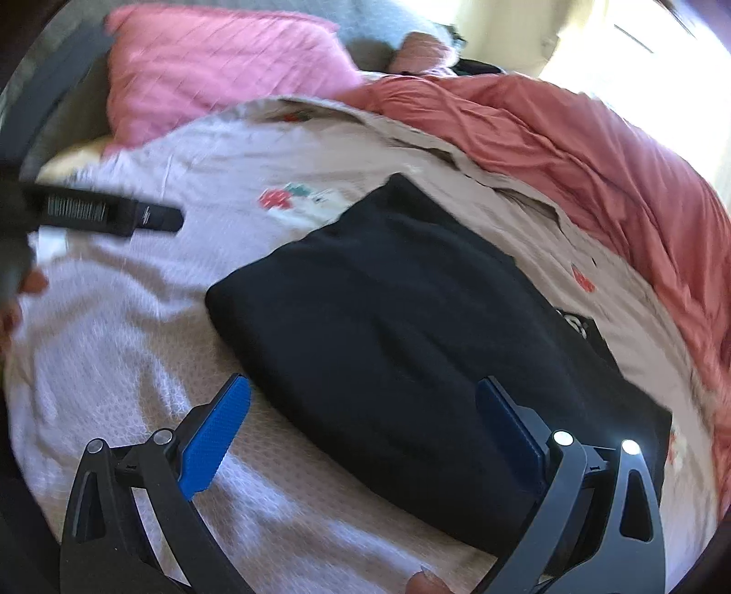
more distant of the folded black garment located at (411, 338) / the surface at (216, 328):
the folded black garment located at (411, 338)
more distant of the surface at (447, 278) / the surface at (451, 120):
the surface at (451, 120)
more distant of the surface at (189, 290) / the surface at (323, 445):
the surface at (189, 290)
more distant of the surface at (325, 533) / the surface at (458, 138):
the surface at (458, 138)
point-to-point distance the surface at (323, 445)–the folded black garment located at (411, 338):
0.077m
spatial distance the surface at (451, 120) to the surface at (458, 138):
0.054m
